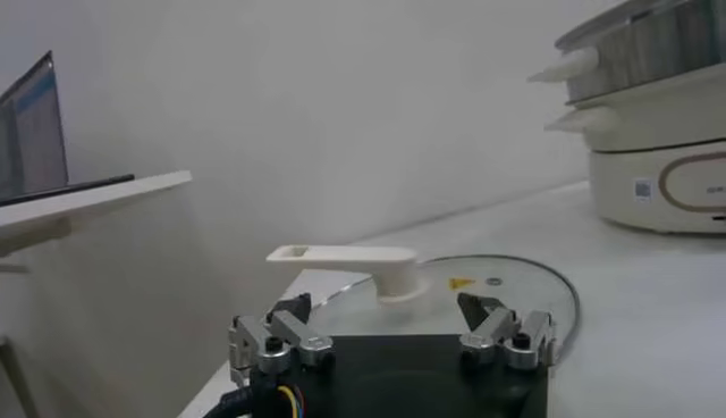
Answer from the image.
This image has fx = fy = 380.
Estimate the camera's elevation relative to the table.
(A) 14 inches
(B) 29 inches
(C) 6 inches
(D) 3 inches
(C)
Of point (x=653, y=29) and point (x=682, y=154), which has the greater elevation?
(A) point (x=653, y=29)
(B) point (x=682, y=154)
(A)
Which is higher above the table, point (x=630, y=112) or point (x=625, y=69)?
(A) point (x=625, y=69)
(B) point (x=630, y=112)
(A)
